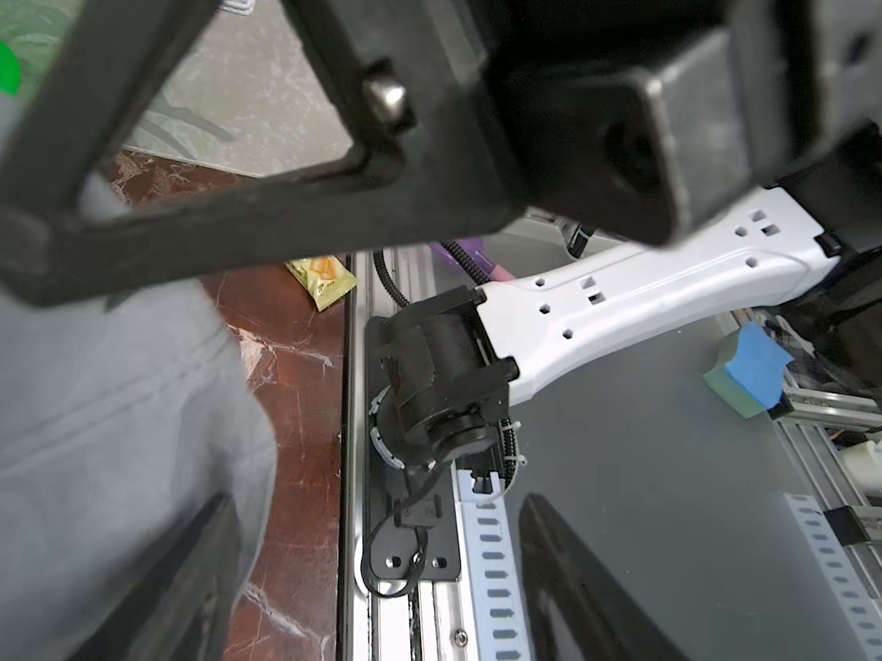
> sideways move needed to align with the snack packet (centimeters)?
5.1 cm to the left.
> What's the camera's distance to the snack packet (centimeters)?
43.2 cm.
